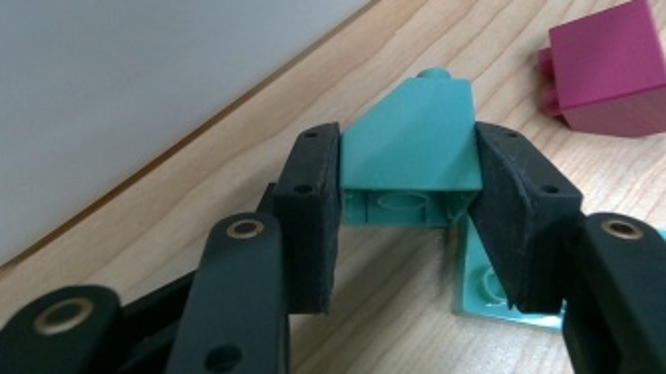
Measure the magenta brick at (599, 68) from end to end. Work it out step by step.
Real span ≈ 3.9 cm
Edge pixels: (585, 18), (619, 135)
Span in the image = √((619 − 585)² + (135 − 18)²) = 122 px
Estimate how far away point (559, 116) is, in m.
0.144
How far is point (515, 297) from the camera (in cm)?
7.7
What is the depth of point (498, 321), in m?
0.113
